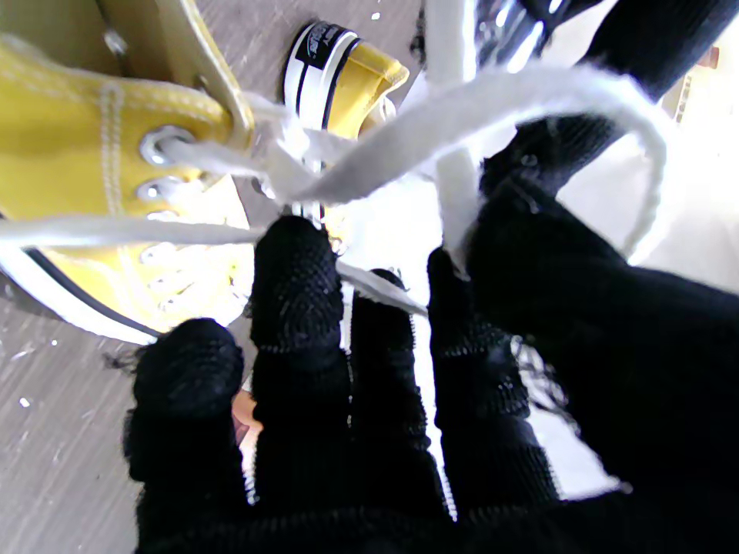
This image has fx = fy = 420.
Looking through the camera, the spot at (38, 91) is about 6.9 cm away.
Of the spot at (222, 86) and the spot at (291, 47), the more remote from the camera is the spot at (291, 47).
In this image, the depth of the spot at (296, 232) is roughly 9.4 cm.
Going straight from the spot at (291, 47) to the spot at (364, 96) covers 5.3 cm.
The scene depth at the spot at (720, 250) is 57.2 cm.
Looking through the camera, the spot at (364, 96) is about 25.6 cm away.
